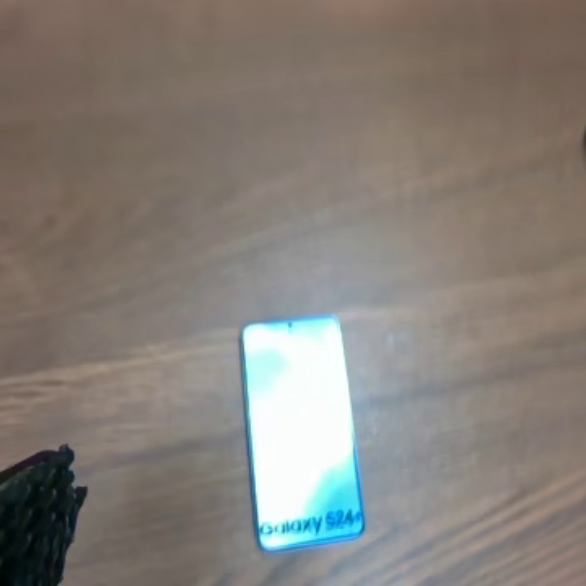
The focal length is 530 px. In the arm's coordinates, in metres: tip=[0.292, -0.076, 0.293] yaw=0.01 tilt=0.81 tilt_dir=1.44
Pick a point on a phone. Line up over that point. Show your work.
Phone: pixel (306, 495)
Spot straight below the gripper: (262, 481)
Offset right in the image ≈ 0.032 m
Offset up in the image ≈ -0.008 m
Image right, in the arm's axes = (cos(yaw), sin(yaw)) = (cos(0.01), sin(0.01)) = (1.000, 0.010)
Image up, in the arm's axes = (-sin(yaw), cos(yaw)) = (-0.010, 1.000)
Move = offset right × image right + offset up × image up = 0.032 × (1.000, 0.010) + (-0.008) × (-0.010, 1.000) = (0.032, -0.008) m
Goal = tip + move = (0.292, -0.076) + (0.032, -0.008) = (0.324, -0.084) m
Length of the move = √(0.032² + (-0.008)²) = 0.033 m
Already lined up (within 0.02 m)? 0.033 ≥ 0.02, so no
